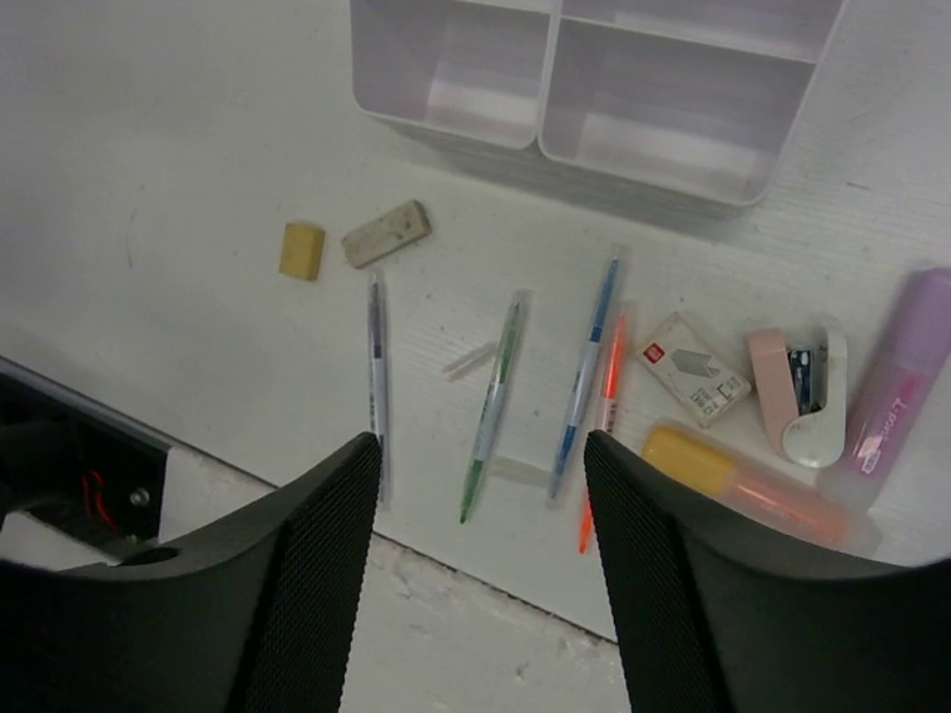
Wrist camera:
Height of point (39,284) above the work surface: 0.0 cm.
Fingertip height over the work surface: 18.2 cm.
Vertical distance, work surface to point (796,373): 2.0 cm.
